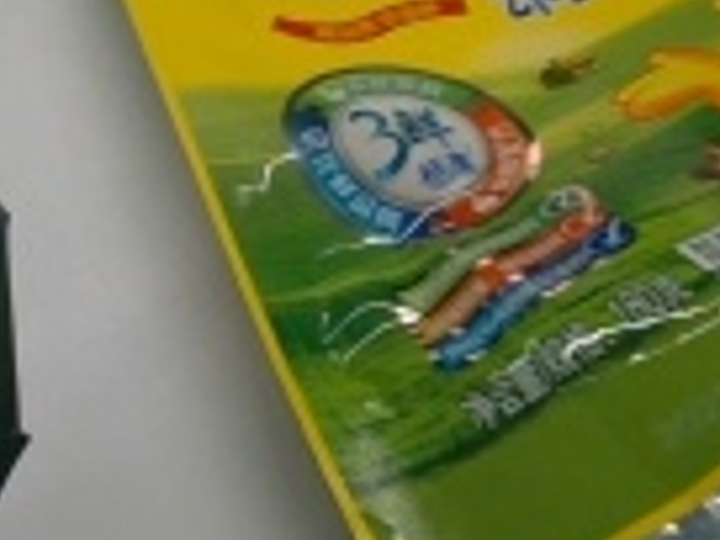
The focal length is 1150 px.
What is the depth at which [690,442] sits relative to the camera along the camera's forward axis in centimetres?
14.0

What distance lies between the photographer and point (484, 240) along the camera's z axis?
0.565ft

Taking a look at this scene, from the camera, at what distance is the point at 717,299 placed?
0.15 meters

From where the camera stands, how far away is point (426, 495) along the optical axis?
147 mm

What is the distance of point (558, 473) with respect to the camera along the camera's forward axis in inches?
5.64

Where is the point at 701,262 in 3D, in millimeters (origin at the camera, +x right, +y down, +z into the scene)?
(44, -1, 153)

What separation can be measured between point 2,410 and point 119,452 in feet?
0.24

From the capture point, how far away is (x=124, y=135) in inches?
7.93

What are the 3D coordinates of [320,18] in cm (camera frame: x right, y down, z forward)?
(-0.8, -4.6, 20.8)

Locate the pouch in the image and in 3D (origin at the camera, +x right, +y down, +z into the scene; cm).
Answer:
[579,193], at (3.3, -1.2, 17.6)

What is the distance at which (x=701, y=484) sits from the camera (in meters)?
0.14

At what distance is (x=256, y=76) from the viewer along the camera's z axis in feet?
0.63

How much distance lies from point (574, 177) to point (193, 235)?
0.204 ft
